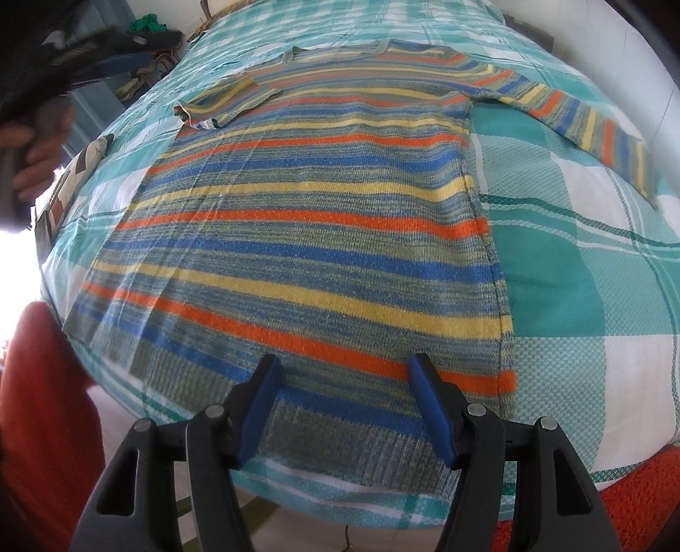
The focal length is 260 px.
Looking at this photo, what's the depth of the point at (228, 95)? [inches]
Approximately 10.7 in
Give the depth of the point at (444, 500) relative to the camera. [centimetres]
Approximately 8.7 cm
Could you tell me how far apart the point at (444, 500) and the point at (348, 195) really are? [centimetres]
Approximately 17.9 cm
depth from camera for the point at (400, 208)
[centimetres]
Approximately 14.5 cm
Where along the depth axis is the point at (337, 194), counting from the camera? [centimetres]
Approximately 15.8 cm
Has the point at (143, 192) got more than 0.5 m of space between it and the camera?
No
